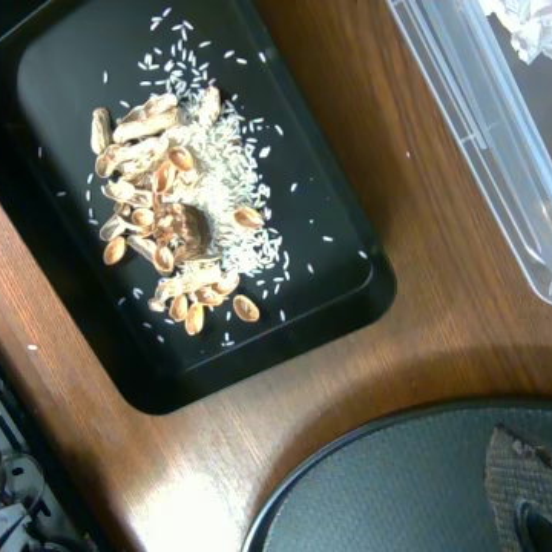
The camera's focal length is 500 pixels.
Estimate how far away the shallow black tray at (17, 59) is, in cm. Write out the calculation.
True size ≈ 19.1 cm
Edges: (23, 237), (296, 91)
Size in the image = sqrt((296 - 23)^2 + (237 - 91)^2) = 310 px
Distance = focal length * true size / size in the image = 500 * 19.1 / 310 = 30.8 cm
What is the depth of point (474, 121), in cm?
28.0
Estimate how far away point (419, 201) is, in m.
0.300
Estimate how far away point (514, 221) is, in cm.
29.2
